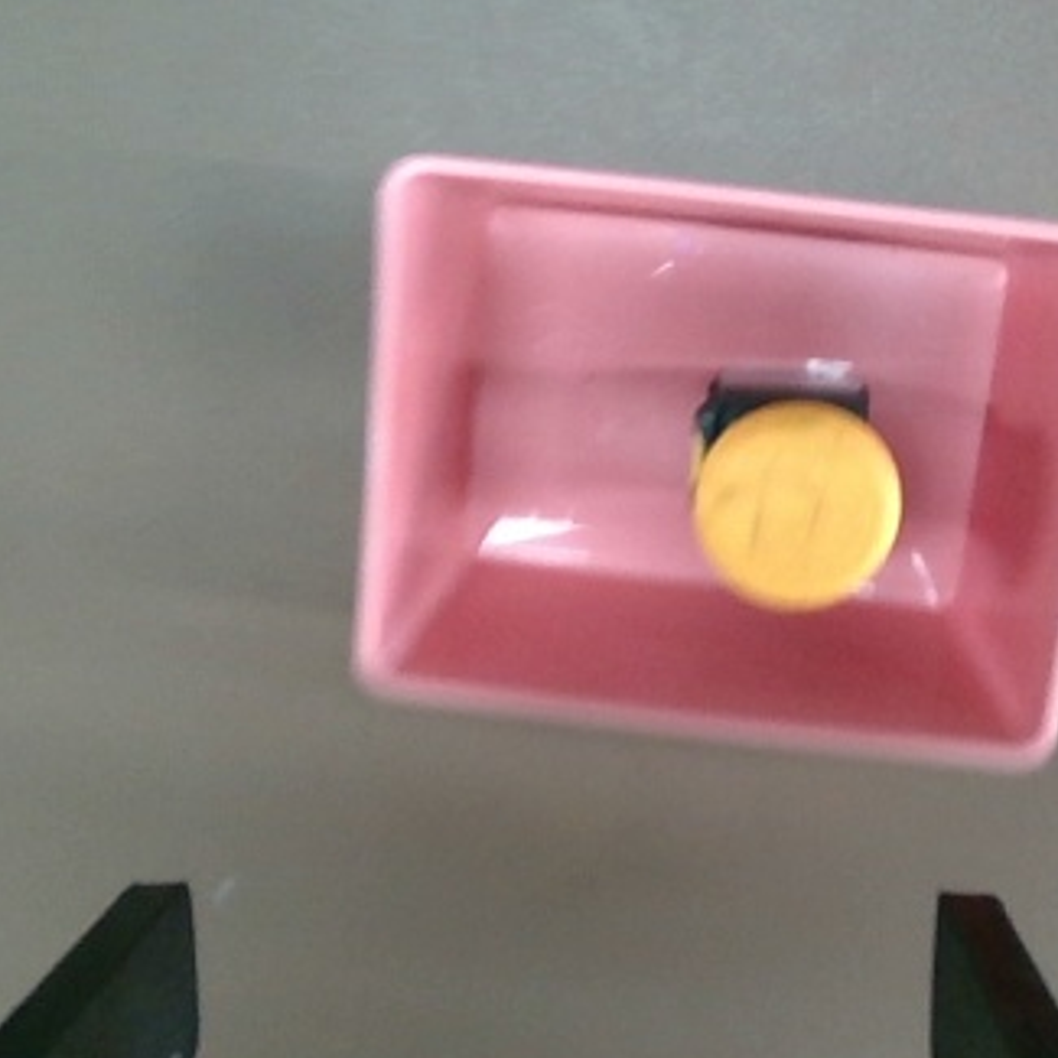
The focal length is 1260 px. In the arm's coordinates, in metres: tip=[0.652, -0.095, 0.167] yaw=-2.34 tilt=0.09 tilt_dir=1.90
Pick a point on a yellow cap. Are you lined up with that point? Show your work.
Yellow cap: pixel (799, 496)
Spot straight below the gripper: (636, 577)
Error right in the image ≈ 0.035 m
Error up in the image ≈ 0.038 m
Image right, in the arm's axes = (cos(yaw), sin(yaw)) = (cos(-2.34), sin(-2.34)) = (-0.696, -0.718)
Image up, in the arm's axes = (-sin(yaw), cos(yaw)) = (0.718, -0.696)
Move = error right × image right + error up × image up = 0.035 × (-0.696, -0.718) + 0.038 × (0.718, -0.696) = (0.003, -0.052) m
Target = tip + move = (0.652, -0.095) + (0.003, -0.052) = (0.655, -0.147) m
Length of the move = √(0.003² + (-0.052)²) = 0.052 m
Lined up (within 0.02 m)? 0.052 ≥ 0.02, so no
